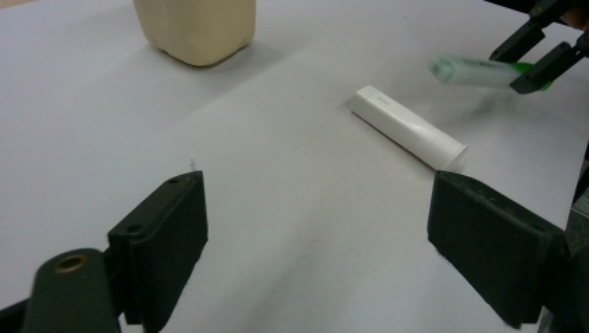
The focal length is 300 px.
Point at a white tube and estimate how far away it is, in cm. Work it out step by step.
Pixel: (406, 126)
Edge pixels: (398, 145), (418, 115)
Size in pixels = √((418 - 398)² + (145 - 115)²) = 36 px
True size ≈ 2.6 cm
Depth = focal length × true size / size in pixels = 300 × 2.6 / 36 = 21.7 cm
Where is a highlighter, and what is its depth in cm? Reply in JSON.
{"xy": [479, 70], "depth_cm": 21.7}
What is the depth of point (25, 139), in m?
0.199
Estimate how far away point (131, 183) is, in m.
0.186
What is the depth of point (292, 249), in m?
0.170
